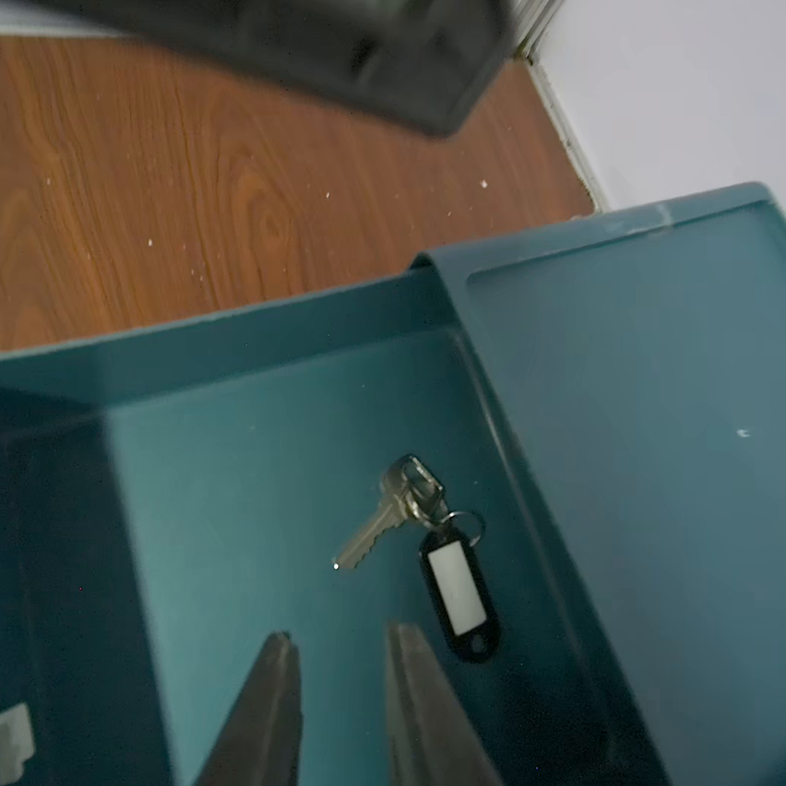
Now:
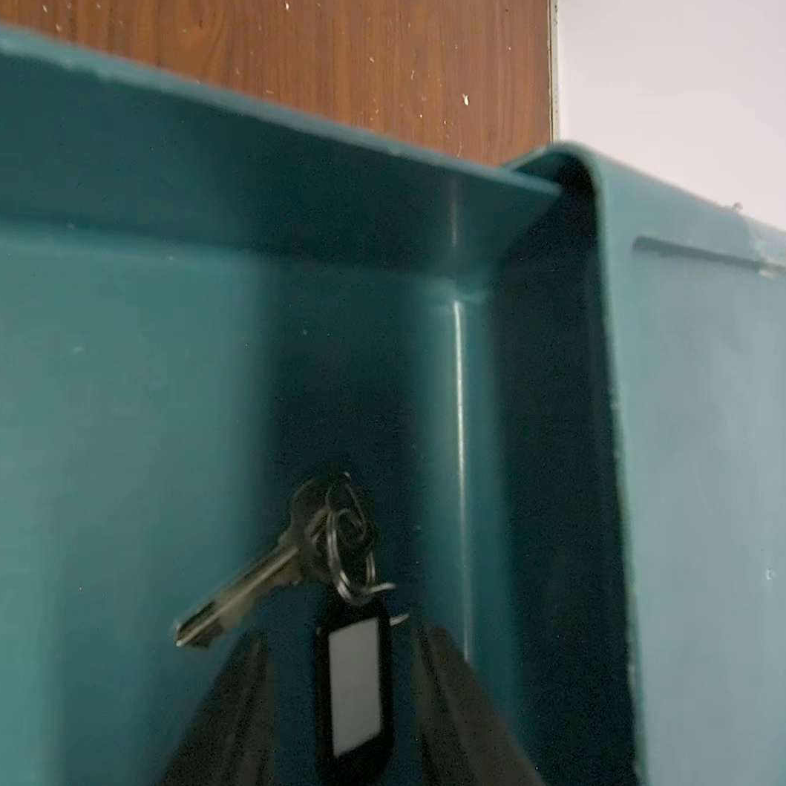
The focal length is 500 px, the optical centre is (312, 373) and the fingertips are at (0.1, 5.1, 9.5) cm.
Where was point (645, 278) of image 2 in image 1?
[496, 293]
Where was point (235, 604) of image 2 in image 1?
[362, 542]
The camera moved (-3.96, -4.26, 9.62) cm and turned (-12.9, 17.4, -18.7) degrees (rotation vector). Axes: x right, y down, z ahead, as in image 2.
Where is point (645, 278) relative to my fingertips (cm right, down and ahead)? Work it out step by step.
Same point in image 1: (496, 293)
Lens distortion: small
With the camera's turn undone = (496, 293) rotated by (12.9, -17.4, 18.7) degrees = (377, 222)
Parallax in x = 377 - 645 = -268 px
Pixels from centre = 377 - 312 = 65 px
Depth = (focal length * move right - pixels from centre * move ahead) / parallax = (500 * (-3.96) - 65 * 9.62) / (-268) = (-1980 - 625.3) / (-268) = -2605.3 / (-268) = 9.7 cm
Right of the camera = (x - centre x) * depth / focal length = (645 - 312) * 9.7 / 500 = 6.5 cm
Down from the camera = (y - centre y) * depth / focal length = (278 - 373) * 9.7 / 500 = -1.8 cm
Offset = (right, down, depth) - fingertips = (6.5, -1.8, 9.7) - (0.1, 5.1, 9.5) = (6.4, -6.9, 0.2) cm
Between the fingers? no
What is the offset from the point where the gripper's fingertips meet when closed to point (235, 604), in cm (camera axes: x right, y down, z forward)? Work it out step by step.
Same point in image 1: (362, 542)
Lens distortion: small
With the camera's turn undone = (362, 542) rotated by (12.9, -17.4, 18.7) degrees = (174, 410)
Parallax in y = 410 - 604 = -194 px
Pixels from centre = 410 - 373 = 37 px
Depth = (focal length * move down - pixels from centre * move ahead) / parallax = (500 * (-4.26) - 37 * 9.62) / (-194) = (-2130 - 355.94) / (-194) = -2485.94 / (-194) = 12.8 cm
Right of the camera ~ -2.0 cm
Down from the camera ~ 5.5 cm
Offset = (right, down, depth) - fingertips = (-2.0, 5.5, 12.8) - (0.1, 5.1, 9.5) = (-2.1, 0.4, 3.3) cm
Between the fingers? no
